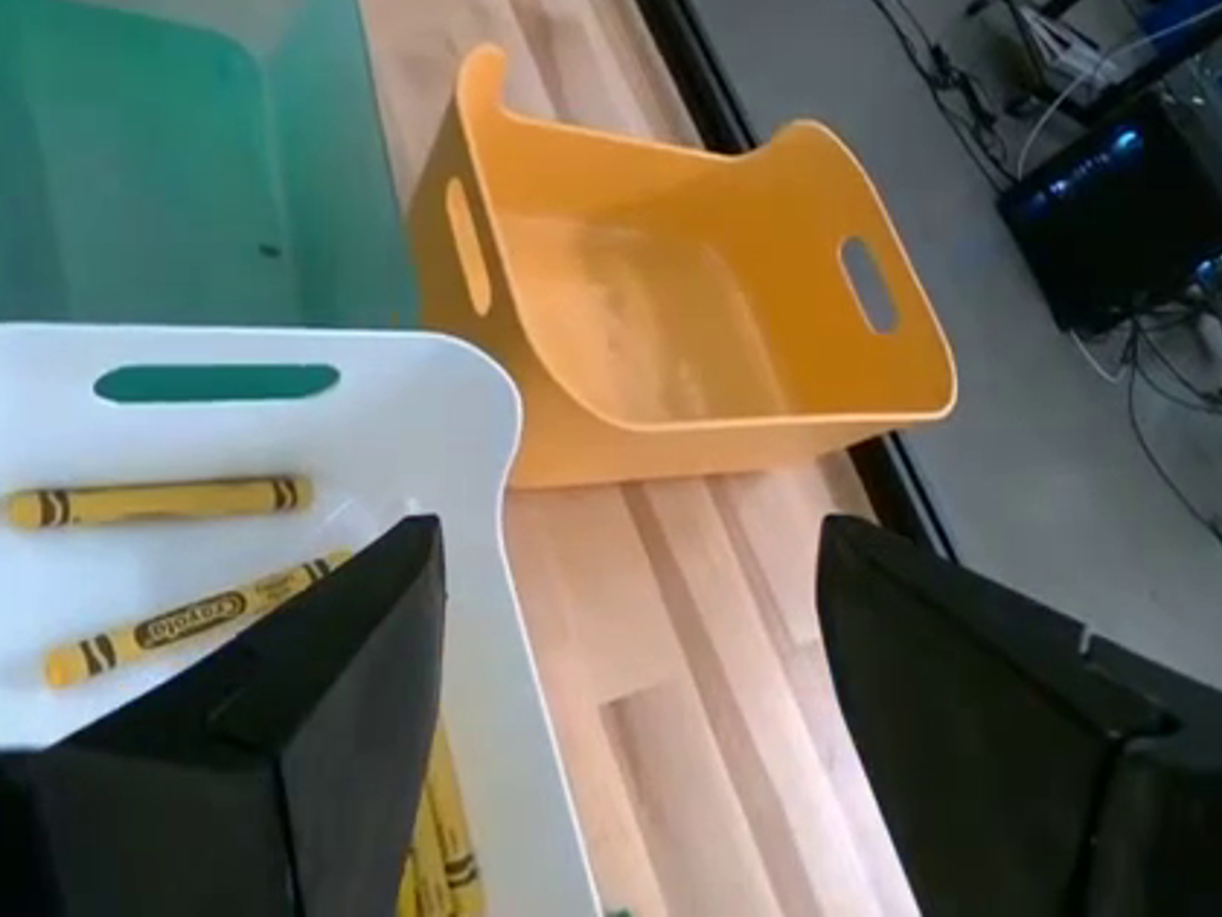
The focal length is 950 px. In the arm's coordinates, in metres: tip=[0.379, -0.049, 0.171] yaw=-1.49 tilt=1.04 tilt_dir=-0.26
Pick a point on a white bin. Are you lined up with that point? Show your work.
White bin: pixel (455, 409)
Spot straight below the gripper: (255, 802)
Offset right in the image ~ 0.021 m
Offset up in the image ~ 0.092 m
Image right, in the arm's axes = (cos(yaw), sin(yaw)) = (cos(-1.49), sin(-1.49)) = (0.081, -0.997)
Image up, in the arm's axes = (-sin(yaw), cos(yaw)) = (0.997, 0.081)
Move = offset right * image right + offset up * image up = 0.021 * (0.081, -0.997) + 0.092 * (0.997, 0.081) = (0.093, -0.013) m
Goal = tip + move = (0.379, -0.049) + (0.093, -0.013) = (0.472, -0.062) m
Distance to move = sqrt(0.093**2 + (-0.013)**2) = 0.094 m
Lined up (within 0.02 m)? 0.094 >= 0.02, so no
